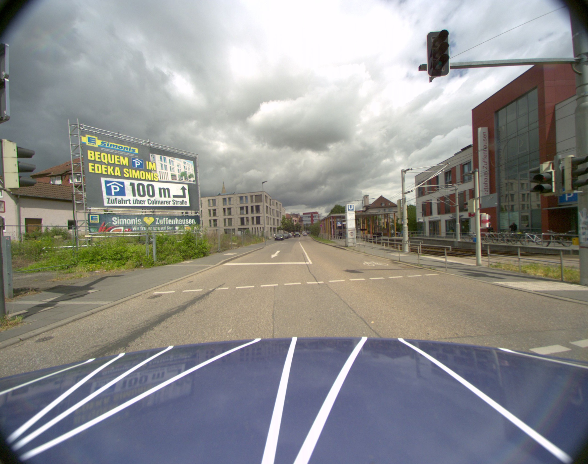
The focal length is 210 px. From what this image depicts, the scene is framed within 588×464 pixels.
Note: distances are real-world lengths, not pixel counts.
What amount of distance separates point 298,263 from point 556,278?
31.2 ft

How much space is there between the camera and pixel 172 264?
1057cm

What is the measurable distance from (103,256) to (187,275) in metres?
4.99

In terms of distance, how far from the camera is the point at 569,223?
18651mm

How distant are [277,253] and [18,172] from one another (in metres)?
13.1

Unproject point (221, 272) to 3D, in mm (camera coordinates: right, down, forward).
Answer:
(-3240, 1684, 9137)

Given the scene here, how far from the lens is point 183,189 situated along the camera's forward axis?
14569mm

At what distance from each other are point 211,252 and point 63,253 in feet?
24.2

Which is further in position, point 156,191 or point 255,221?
point 255,221

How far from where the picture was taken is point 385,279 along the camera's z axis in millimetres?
7619

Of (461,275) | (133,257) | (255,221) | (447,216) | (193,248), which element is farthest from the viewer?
(255,221)

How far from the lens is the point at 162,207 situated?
535 inches

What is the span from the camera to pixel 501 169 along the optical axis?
23.8m

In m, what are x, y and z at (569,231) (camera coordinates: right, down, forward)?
(24.77, -0.22, 18.65)

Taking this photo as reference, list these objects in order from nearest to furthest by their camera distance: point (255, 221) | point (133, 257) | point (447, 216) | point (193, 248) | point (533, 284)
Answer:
1. point (533, 284)
2. point (133, 257)
3. point (193, 248)
4. point (447, 216)
5. point (255, 221)

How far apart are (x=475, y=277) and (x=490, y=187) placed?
2420cm

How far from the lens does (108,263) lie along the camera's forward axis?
31.6 ft

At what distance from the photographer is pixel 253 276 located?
316 inches

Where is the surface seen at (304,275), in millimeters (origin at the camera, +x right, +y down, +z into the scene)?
(379, 1690, 8470)

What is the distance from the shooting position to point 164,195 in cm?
1376

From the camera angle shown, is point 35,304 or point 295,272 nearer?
point 35,304

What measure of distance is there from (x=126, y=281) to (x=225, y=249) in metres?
10.3

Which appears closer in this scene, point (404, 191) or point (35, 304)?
point (35, 304)
